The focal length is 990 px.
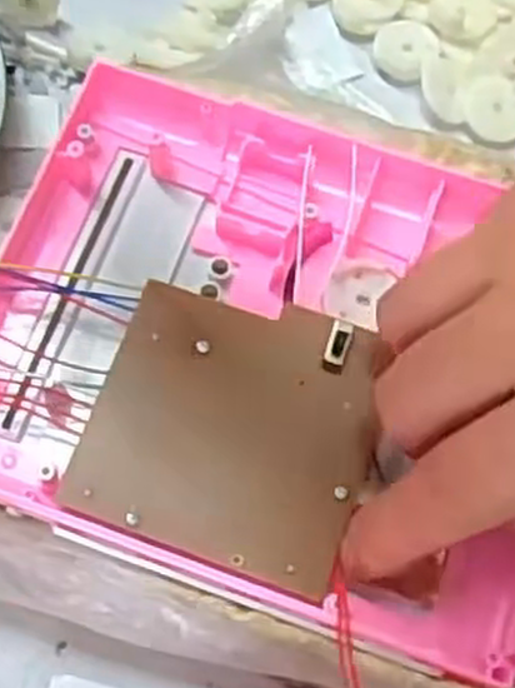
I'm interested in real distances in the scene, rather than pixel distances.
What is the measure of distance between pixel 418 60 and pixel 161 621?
21.3 centimetres

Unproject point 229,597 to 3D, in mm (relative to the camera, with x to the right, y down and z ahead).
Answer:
(-7, 63, 244)

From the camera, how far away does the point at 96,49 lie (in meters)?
0.35

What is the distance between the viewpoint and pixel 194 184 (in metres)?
0.29

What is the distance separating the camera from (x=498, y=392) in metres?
0.21

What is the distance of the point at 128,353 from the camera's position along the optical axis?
266 mm

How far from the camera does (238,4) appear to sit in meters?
0.35

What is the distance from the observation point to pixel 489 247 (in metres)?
0.23

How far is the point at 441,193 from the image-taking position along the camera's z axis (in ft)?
0.95

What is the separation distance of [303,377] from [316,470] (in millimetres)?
26

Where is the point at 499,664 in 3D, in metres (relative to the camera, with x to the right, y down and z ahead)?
(0.059, 0.078, 0.240)

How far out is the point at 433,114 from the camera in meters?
0.35

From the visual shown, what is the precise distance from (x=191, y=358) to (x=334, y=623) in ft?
0.26

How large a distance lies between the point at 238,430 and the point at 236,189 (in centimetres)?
7.6

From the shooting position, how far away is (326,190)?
29.6 cm

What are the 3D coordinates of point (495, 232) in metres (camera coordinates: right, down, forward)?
(0.054, -0.025, 0.227)
